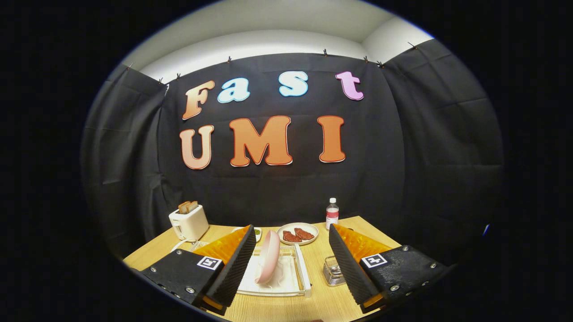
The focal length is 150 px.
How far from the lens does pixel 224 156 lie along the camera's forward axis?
30.32 inches

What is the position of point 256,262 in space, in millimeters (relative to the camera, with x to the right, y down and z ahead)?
(-121, 390, 406)

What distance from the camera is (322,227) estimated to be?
0.67m

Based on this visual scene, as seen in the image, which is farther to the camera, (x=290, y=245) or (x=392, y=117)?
(x=392, y=117)

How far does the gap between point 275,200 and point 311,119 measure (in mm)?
558

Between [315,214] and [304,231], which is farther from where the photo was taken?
[315,214]

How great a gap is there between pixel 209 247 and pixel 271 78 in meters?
0.97

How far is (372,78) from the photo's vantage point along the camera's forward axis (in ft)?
2.42

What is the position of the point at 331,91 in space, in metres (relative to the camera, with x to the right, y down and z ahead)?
(0.254, -0.533, 0.768)

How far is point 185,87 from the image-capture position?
0.72 meters

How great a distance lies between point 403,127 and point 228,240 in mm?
1068

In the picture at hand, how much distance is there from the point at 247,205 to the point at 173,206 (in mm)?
586

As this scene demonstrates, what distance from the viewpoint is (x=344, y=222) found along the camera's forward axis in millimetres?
681

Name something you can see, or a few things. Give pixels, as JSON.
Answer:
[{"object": "dish rack", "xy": [293, 282]}, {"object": "bench", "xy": [322, 304]}]

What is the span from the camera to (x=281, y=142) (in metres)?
0.78

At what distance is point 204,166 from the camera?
770 millimetres

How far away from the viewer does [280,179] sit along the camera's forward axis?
2.577 ft

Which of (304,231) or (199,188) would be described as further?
(199,188)
